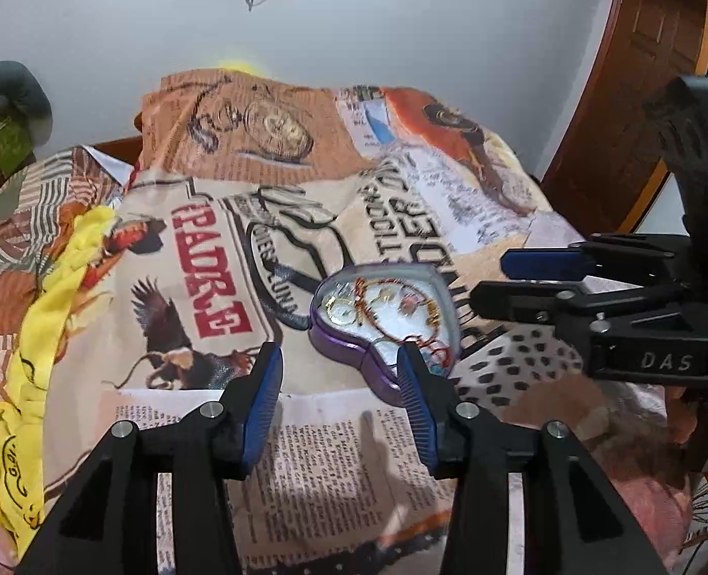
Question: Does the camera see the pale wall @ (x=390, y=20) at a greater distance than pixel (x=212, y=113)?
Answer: yes

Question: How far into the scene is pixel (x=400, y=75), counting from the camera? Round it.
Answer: 122 cm

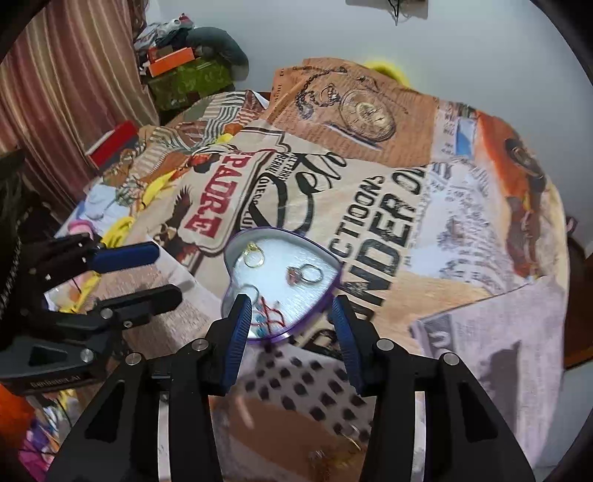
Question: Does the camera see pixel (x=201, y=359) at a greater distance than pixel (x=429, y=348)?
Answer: no

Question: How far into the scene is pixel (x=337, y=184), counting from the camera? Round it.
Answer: 27 cm

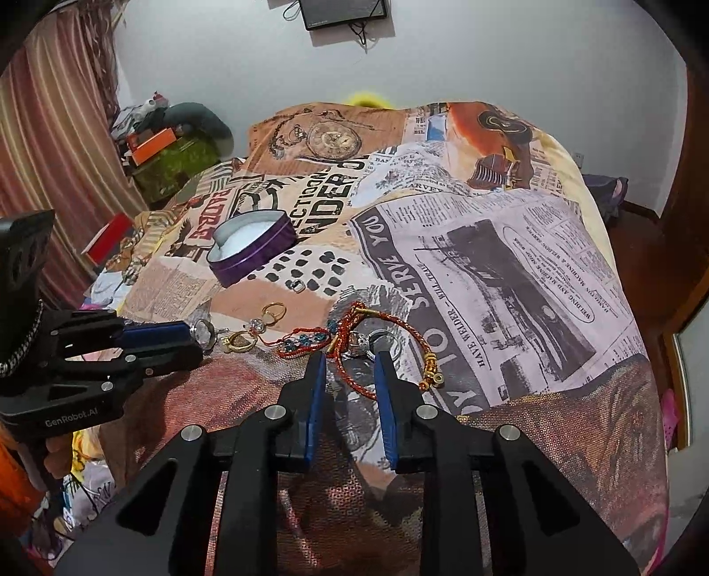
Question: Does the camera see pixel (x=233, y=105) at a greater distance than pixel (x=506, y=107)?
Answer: yes

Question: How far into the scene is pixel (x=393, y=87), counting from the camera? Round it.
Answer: 108 cm

